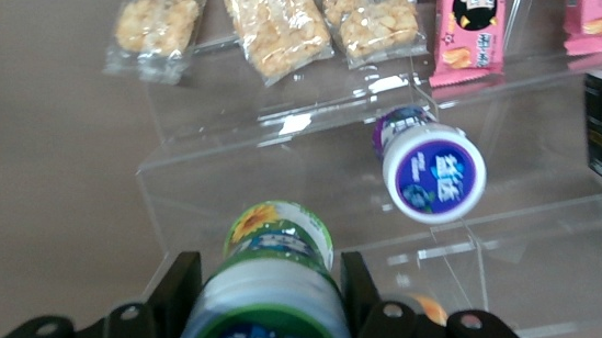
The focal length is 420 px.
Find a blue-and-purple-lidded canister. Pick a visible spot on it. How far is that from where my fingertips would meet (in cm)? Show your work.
Where the fingertips would meet: pixel (274, 267), depth ~ 15.5 cm
Blue-and-purple-lidded canister: pixel (433, 168), depth ~ 23.3 cm
Ahead = object depth - fingertip depth = 23.3 - 15.5 = 7.8 cm
Right of the fingertips ~ 8.3 cm
Down from the fingertips ~ -2.8 cm
Total distance = sqrt(ahead**2 + right**2 + down**2) = sqrt(7.8**2 + 8.3**2 + (-2.8)**2) = 11.7 cm
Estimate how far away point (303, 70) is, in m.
0.39
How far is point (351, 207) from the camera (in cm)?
42.1
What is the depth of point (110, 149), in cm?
41.8
